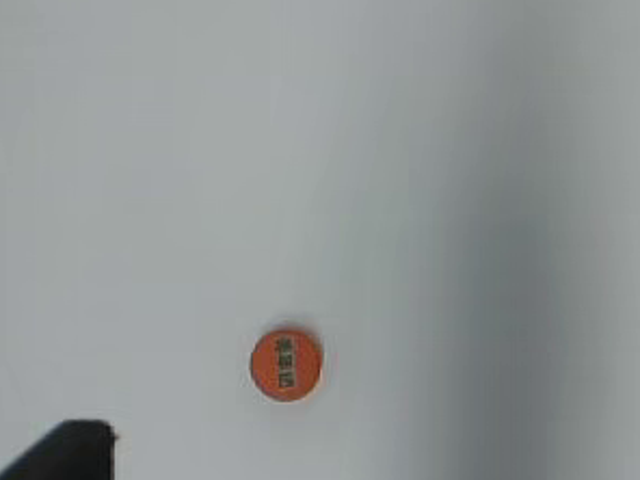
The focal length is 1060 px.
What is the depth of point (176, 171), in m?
0.440
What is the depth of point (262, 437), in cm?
42.7
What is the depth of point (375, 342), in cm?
43.5
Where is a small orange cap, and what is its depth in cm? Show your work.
Position in the image: (286, 362)
Edge pixels: (286, 327), (286, 401)
Span in pixels = 401 - 327 = 74 px
Real span ~ 3.0 cm
Depth = focal length * real span / span in pixels = 1060 * 3.0 / 74 = 43.0 cm
